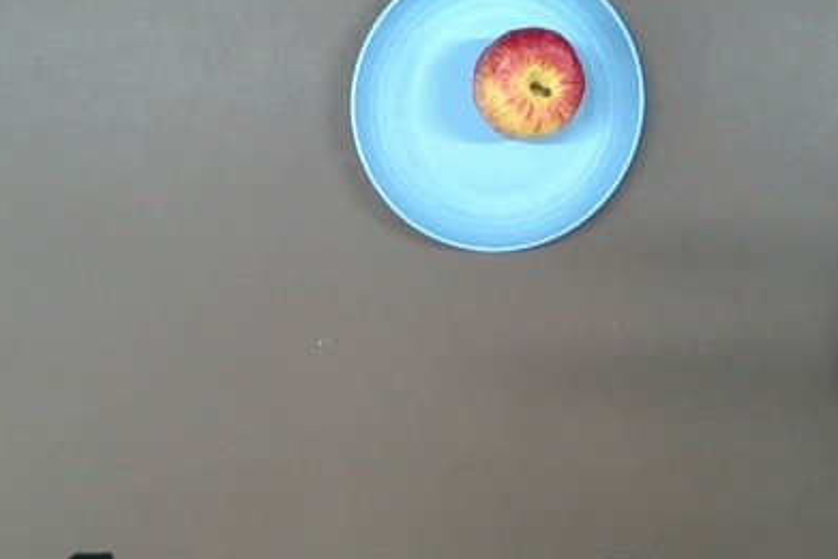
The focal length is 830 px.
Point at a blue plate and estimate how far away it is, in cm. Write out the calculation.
Pixel: (476, 189)
Edges: (352, 102), (644, 102)
Size in pixels = 644 - 352 = 292 px
Real size ≈ 19.9 cm
Distance = focal length * real size / size in pixels = 830 * 19.9 / 292 = 56.6 cm
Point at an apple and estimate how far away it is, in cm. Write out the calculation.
Pixel: (528, 73)
Edges: (474, 83), (586, 83)
Size in pixels = 586 - 474 = 112 px
Real size ≈ 7.1 cm
Distance = focal length * real size / size in pixels = 830 * 7.1 / 112 = 52.6 cm
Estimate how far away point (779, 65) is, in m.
0.577
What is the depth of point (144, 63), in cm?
59.5
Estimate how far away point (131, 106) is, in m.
0.601
